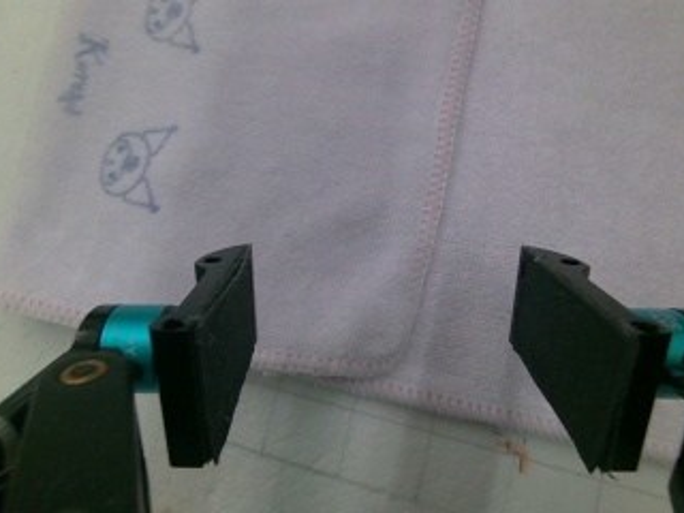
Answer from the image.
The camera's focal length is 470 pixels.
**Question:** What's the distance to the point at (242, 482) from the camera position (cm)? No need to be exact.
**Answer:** ~14 centimeters

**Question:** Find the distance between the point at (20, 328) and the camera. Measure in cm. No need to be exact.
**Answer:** ~15 centimeters

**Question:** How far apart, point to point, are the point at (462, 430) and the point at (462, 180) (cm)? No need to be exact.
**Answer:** ~7 centimeters

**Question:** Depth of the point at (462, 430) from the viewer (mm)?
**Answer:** ~134 millimeters

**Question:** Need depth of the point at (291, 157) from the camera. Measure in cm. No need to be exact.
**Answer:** ~15 centimeters

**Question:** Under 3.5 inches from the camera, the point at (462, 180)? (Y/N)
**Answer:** N

